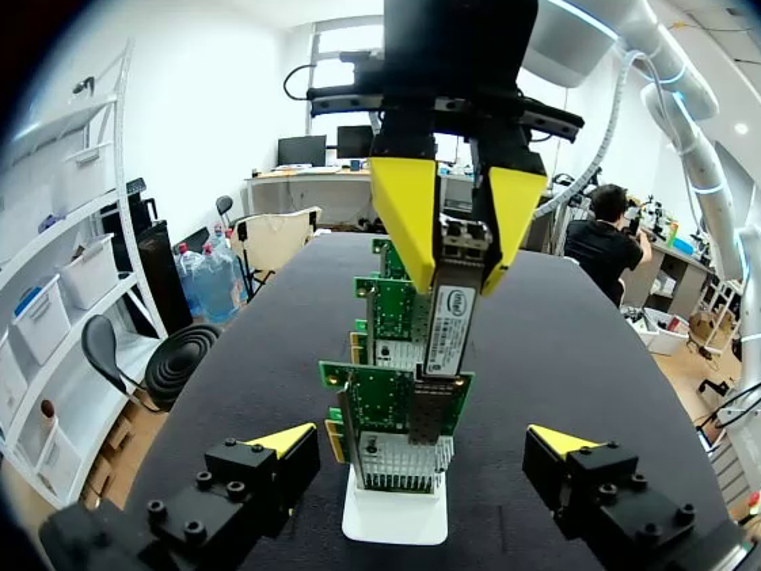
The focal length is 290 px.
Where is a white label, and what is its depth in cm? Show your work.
Pixel: (453, 311)
Opposite edges: (432, 328), (467, 334)
Apparent size = √((467 - 432)² + (334 - 328)²) = 36 px
Real size ≈ 1.2 cm
Distance from the camera = focal length × real size / apparent size = 290 × 1.2 / 36 = 9.7 cm
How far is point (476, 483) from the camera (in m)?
0.216
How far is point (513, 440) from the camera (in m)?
0.254
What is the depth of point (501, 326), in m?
0.409
